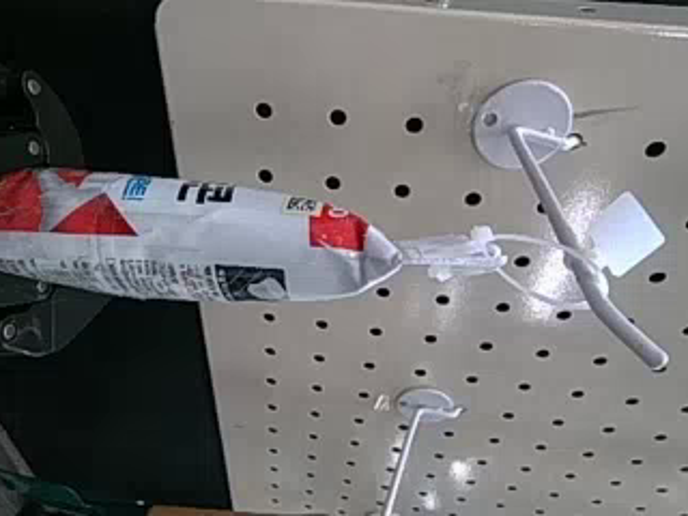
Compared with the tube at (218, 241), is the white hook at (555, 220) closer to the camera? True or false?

False

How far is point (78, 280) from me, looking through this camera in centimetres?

10.1

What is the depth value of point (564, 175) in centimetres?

18.7

